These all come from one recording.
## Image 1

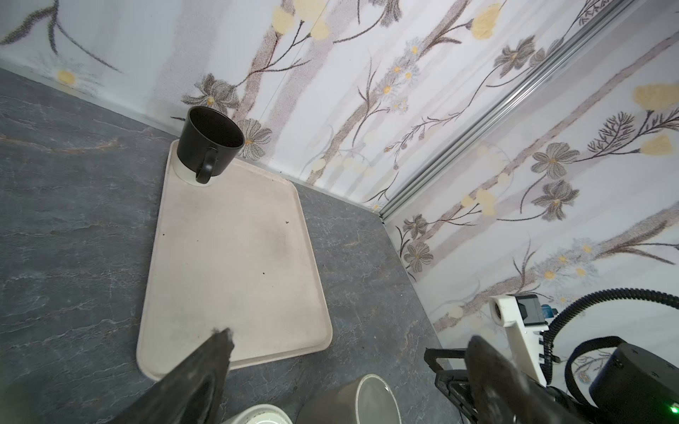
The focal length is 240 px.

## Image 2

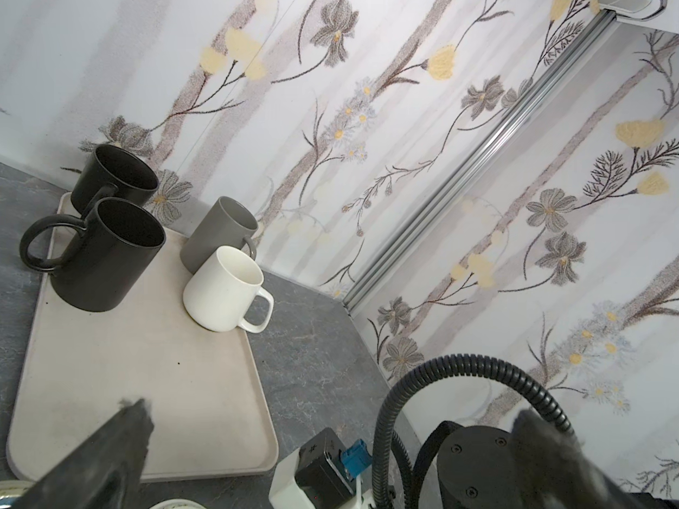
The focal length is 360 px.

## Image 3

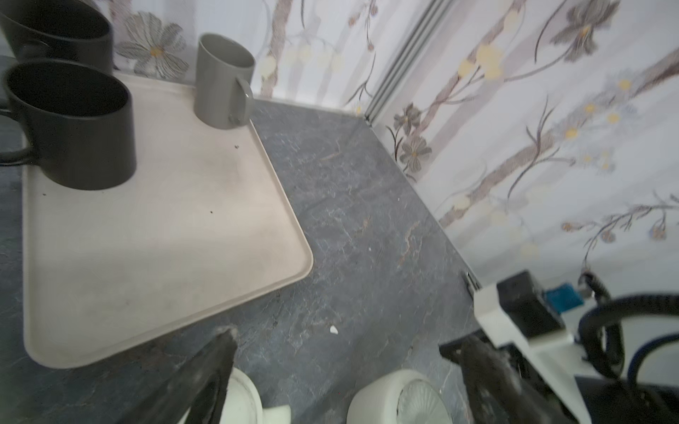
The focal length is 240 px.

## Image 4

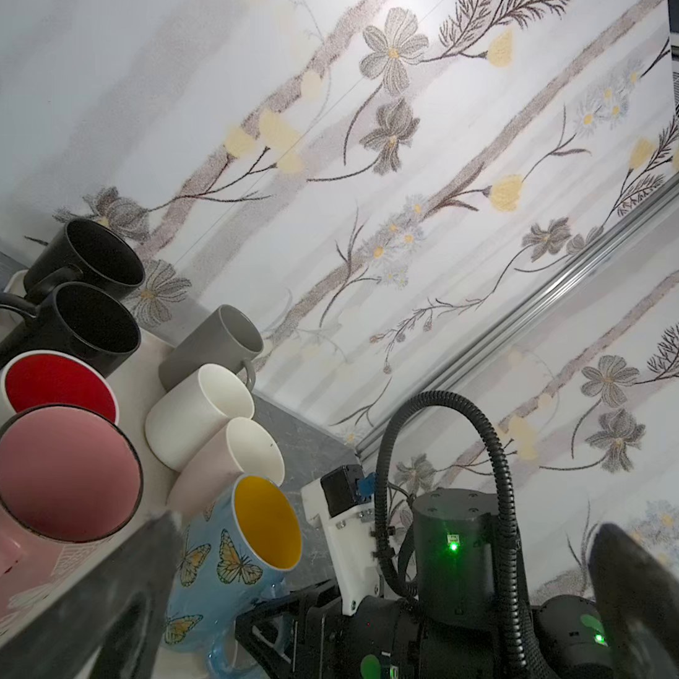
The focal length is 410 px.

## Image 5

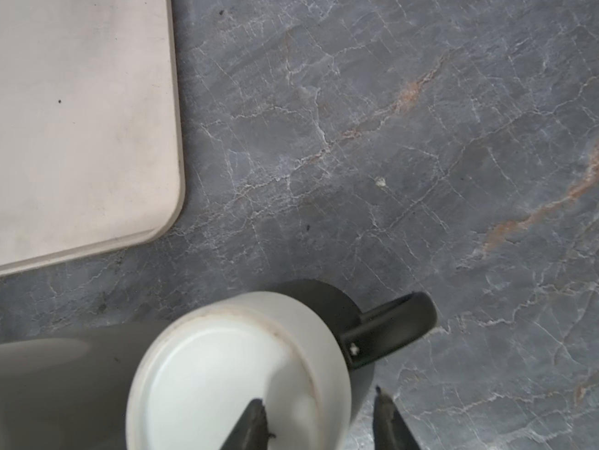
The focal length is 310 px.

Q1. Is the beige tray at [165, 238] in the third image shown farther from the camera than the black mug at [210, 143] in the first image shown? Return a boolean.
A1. false

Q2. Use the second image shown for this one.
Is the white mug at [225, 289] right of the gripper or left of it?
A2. left

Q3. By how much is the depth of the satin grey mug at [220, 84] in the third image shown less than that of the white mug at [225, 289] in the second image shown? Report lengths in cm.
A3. 13.7 centimeters

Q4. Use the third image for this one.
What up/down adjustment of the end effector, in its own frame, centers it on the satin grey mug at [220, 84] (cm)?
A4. up: 8.6 centimeters

